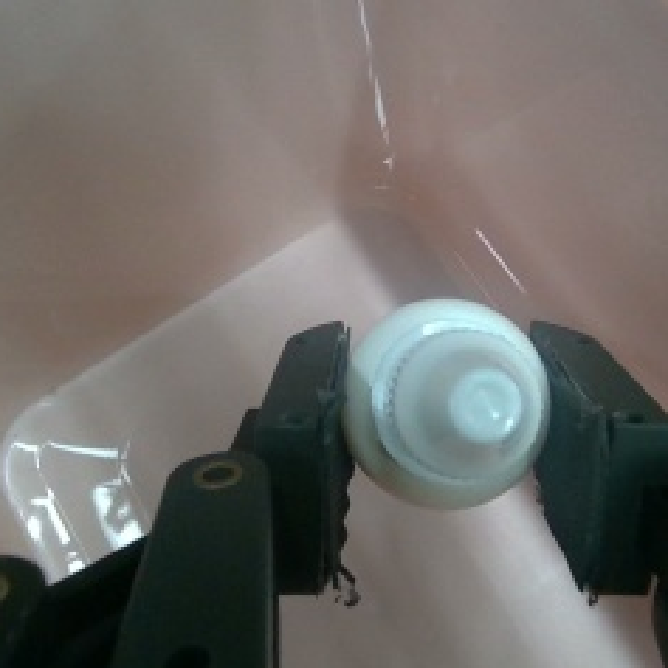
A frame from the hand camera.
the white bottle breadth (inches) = 1.1
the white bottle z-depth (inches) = 3.2
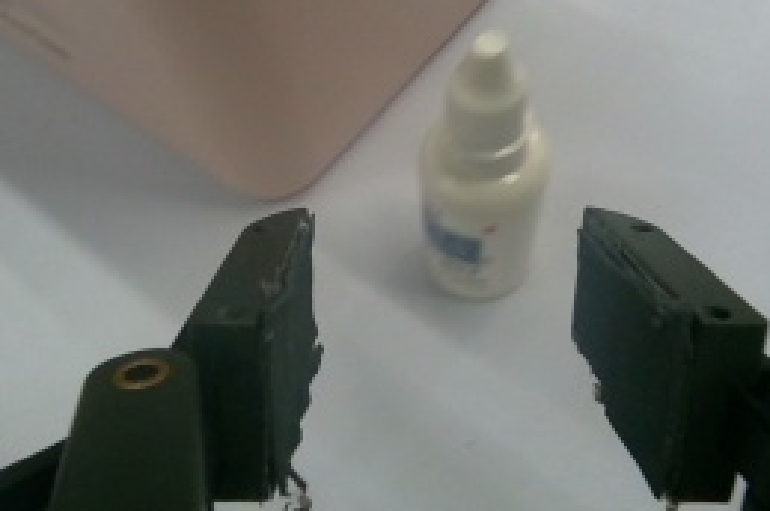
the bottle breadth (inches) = 1.1
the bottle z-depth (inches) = 5.6
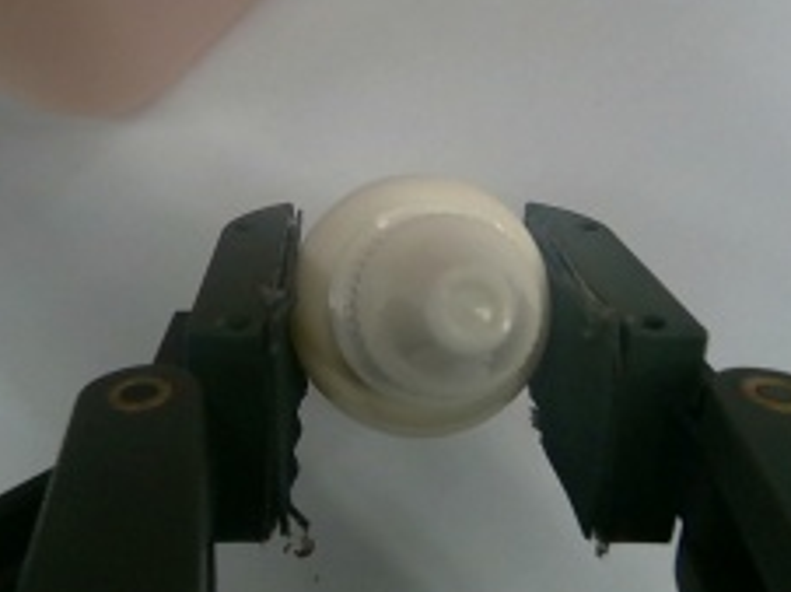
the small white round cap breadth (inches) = 1.1
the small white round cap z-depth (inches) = 3.2
